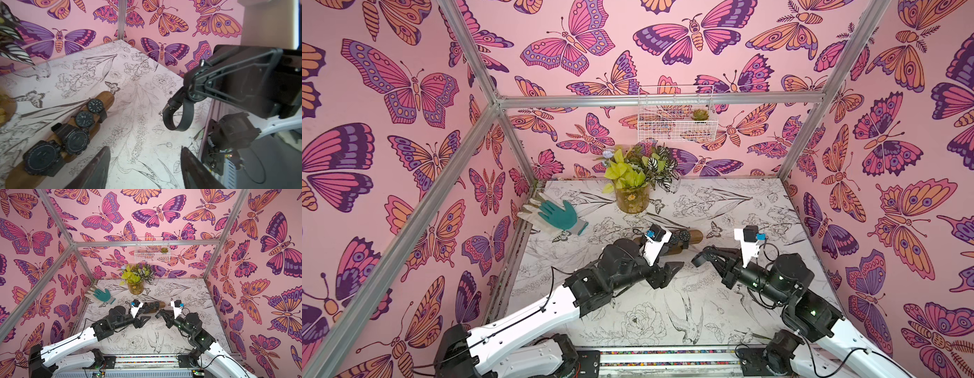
Tool tip moves 0.39 m along its heading. Still short of the stand at column 107, row 98 afterwards?
[A] No
[B] Yes

[A] No

Is the stand at column 107, row 98 on the gripper's right or left side?
[A] left
[B] right

[A] left

